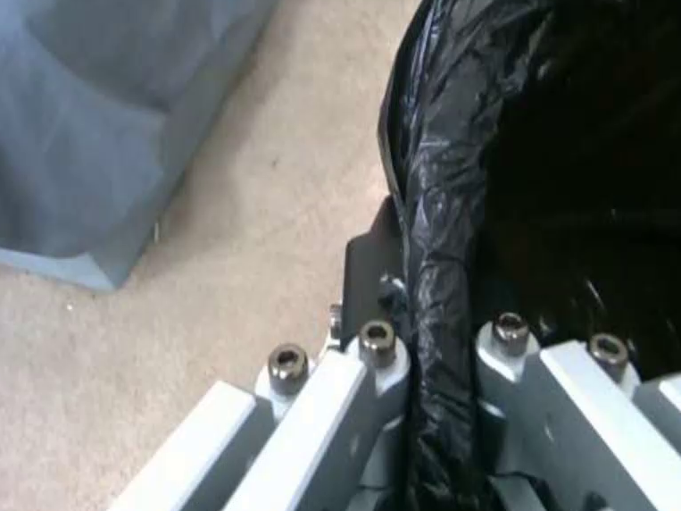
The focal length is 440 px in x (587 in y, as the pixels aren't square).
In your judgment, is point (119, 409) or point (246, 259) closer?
point (119, 409)

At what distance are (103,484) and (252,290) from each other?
0.699 feet

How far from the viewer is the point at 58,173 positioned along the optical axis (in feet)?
1.335

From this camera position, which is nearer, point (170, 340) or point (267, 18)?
point (170, 340)

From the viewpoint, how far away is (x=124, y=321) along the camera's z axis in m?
0.551

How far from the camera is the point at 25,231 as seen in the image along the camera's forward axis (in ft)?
1.358

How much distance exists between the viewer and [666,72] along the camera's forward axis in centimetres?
16.9

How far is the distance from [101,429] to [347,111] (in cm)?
44.7

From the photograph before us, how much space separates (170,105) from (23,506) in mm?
350

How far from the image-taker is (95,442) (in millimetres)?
481

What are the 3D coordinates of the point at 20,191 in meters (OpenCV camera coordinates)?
(-0.286, -0.043, 0.398)

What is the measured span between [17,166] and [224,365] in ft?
0.796

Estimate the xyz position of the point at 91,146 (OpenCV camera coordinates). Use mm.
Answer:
(-230, -76, 409)

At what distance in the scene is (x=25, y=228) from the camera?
16.25 inches

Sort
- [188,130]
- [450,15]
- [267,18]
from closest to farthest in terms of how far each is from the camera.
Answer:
[450,15] → [188,130] → [267,18]

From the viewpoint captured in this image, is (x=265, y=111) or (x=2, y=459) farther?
(x=265, y=111)

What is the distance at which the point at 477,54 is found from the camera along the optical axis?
119 millimetres

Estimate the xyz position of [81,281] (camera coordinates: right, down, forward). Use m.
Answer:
(-0.332, 0.025, 0.573)

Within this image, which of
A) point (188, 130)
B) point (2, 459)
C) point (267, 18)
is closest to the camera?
point (2, 459)

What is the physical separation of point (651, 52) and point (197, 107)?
57.5 centimetres

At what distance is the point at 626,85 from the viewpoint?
0.170 m

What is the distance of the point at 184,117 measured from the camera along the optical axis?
1.962 feet

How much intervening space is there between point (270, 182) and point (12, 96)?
12.25 inches
